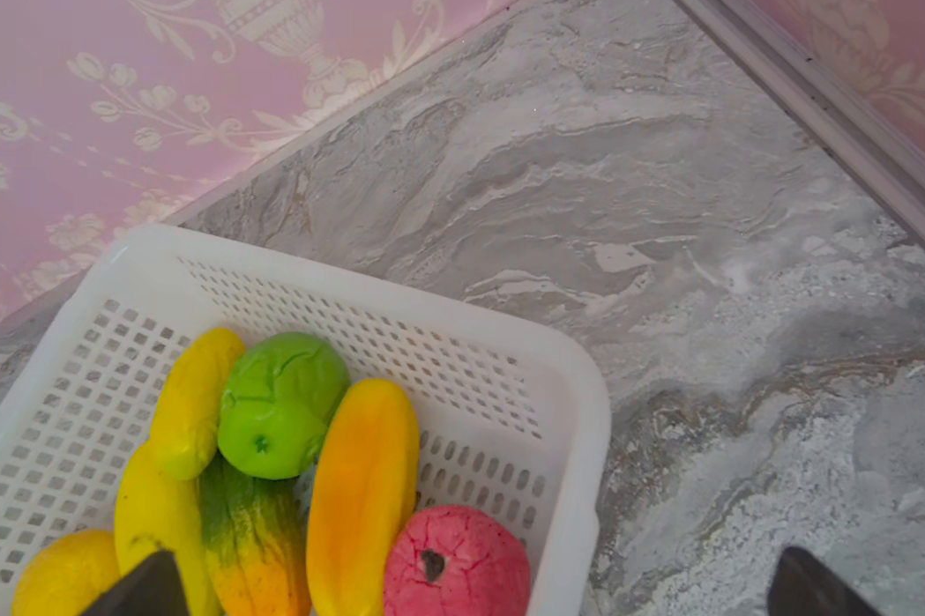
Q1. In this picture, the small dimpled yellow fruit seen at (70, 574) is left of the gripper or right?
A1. Left.

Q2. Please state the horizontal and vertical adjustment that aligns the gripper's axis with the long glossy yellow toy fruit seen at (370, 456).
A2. Left: 2.1 inches, down: 6.3 inches.

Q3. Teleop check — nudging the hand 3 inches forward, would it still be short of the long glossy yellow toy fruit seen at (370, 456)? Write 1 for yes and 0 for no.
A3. 1

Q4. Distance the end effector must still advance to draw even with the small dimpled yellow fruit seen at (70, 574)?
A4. 6.4 inches.

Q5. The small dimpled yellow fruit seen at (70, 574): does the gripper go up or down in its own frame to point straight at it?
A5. Down.

